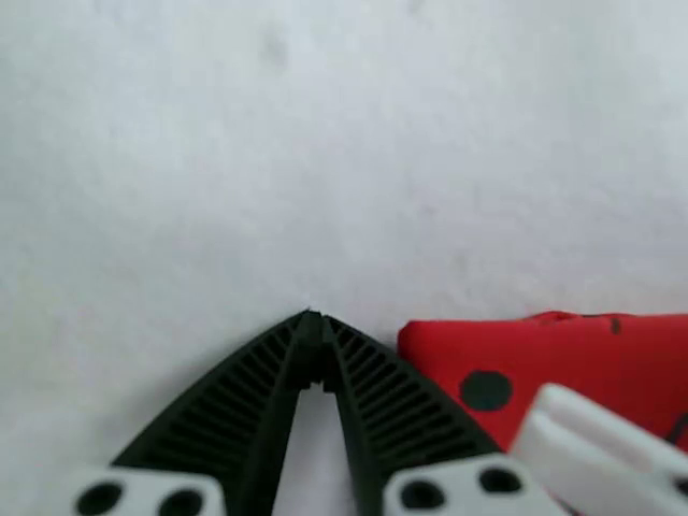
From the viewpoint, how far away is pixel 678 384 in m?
0.139

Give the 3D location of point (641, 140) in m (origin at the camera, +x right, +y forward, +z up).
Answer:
(0.092, 0.151, 0.037)

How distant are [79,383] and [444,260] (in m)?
0.107

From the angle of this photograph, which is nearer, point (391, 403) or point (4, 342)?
point (391, 403)

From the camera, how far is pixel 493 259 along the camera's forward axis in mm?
147

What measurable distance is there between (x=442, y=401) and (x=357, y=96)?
87 millimetres

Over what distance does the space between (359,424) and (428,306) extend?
0.198 ft

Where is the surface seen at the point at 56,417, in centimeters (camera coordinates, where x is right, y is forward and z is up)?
(-7.7, 13.0, -4.3)

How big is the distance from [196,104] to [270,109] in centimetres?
2.0

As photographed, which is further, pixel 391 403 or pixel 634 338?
pixel 634 338

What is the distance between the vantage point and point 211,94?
13.3 centimetres

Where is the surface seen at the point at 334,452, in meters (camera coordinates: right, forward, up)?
(-0.003, 0.140, -0.056)

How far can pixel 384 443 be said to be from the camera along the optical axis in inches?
3.38

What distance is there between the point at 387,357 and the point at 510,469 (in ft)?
0.127

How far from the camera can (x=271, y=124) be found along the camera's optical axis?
0.444 ft

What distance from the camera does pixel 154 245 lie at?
0.132 metres

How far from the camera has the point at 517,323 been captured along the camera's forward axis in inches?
5.40

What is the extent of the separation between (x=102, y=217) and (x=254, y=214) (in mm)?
40

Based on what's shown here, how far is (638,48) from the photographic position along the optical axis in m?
0.148

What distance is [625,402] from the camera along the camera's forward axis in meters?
0.139
